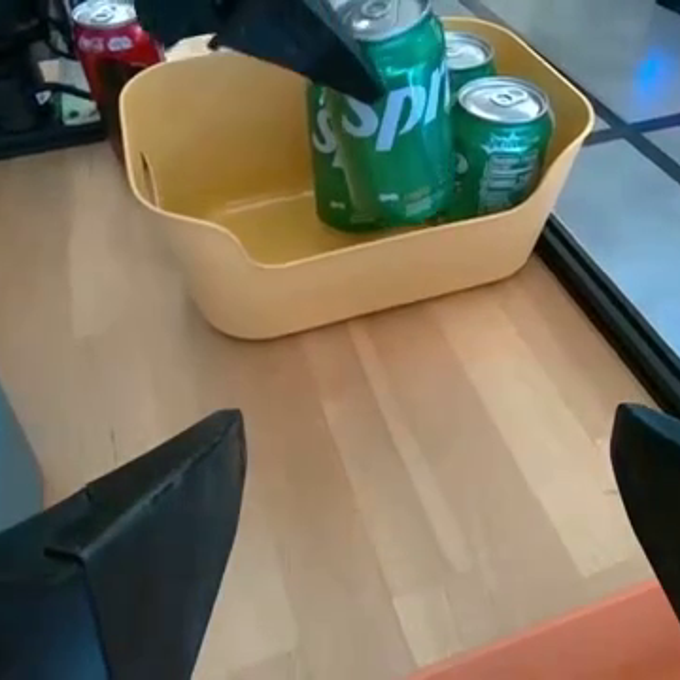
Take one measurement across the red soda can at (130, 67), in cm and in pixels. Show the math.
True size ≈ 6.5 cm
Endpoints: (89, 82), (162, 56)
Size in the image = sqrt((162 - 89)^2 + (82 - 56)^2) = 77 px
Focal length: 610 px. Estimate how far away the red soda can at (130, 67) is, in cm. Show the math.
Depth = focal length * true size / size in the image = 610 * 6.5 / 77 = 51.5 cm
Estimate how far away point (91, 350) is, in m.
0.41
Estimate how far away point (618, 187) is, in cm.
189.5
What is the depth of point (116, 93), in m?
0.51
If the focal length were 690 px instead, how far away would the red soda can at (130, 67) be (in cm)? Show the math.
Depth = focal length * true size / size in the image = 690 * 6.5 / 77 = 58.2 cm
